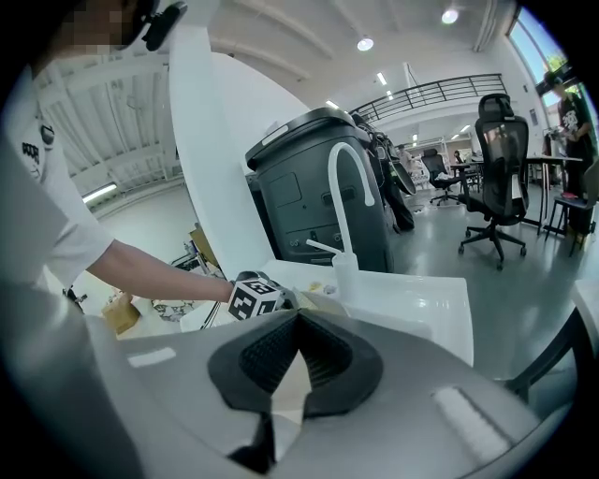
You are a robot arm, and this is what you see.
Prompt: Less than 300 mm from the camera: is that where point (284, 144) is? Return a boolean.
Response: false

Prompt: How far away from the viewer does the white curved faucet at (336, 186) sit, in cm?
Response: about 24.2 cm

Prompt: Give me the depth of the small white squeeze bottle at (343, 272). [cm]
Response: about 29.4 cm

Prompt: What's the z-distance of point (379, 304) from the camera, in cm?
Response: about 28.0 cm

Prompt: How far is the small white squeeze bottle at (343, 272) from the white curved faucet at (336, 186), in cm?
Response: about 17.7 cm

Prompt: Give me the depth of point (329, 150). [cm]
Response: about 45.5 cm

